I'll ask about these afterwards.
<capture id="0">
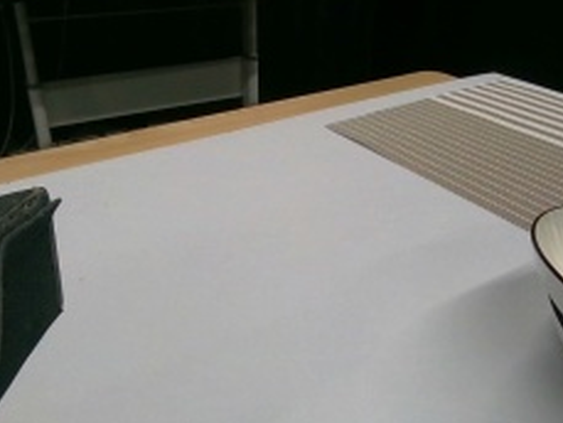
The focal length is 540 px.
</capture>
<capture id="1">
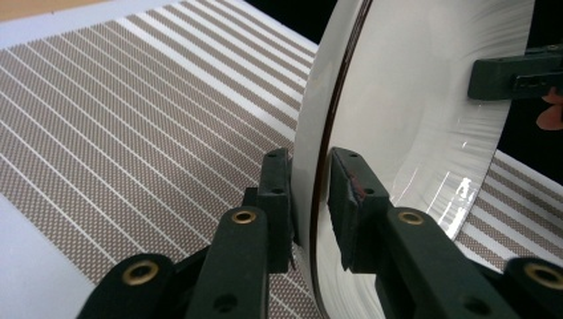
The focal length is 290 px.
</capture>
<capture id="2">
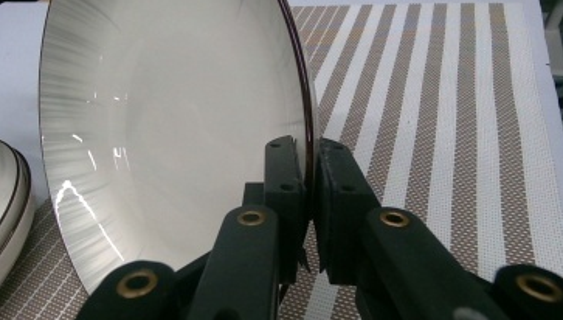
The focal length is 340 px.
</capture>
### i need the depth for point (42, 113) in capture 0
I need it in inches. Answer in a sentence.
From where the picture was taken, point (42, 113) in capture 0 is about 62.1 inches away.

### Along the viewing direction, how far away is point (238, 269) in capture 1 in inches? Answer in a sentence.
Point (238, 269) in capture 1 lies at roughly 2.1 inches from the camera.

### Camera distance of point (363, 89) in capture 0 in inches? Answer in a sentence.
Looking through the camera, point (363, 89) in capture 0 is about 26.1 inches away.

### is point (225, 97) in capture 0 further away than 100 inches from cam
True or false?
false

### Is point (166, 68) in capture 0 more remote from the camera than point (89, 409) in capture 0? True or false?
true

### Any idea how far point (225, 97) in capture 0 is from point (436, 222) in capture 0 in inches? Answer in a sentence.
The distance of point (225, 97) in capture 0 from point (436, 222) in capture 0 is about 63.3 inches.

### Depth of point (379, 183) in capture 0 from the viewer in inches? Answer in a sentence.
The range from the camera to point (379, 183) in capture 0 is 16.8 inches.

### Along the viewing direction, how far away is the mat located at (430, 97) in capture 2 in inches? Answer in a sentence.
The distance from the camera to the mat located at (430, 97) in capture 2 is 9.0 inches.

